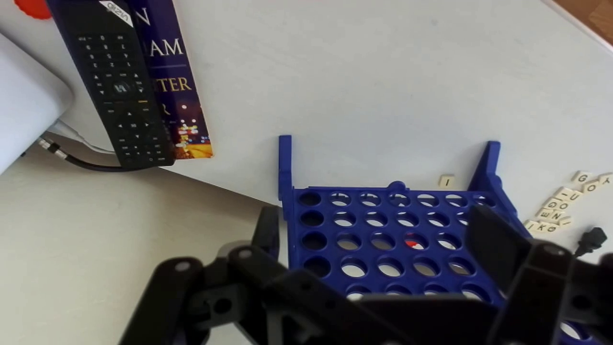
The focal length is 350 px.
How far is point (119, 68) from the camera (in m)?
0.305
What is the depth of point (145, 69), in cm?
30.9
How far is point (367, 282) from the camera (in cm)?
31.2
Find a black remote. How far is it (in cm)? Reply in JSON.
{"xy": [94, 23], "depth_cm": 28.3}
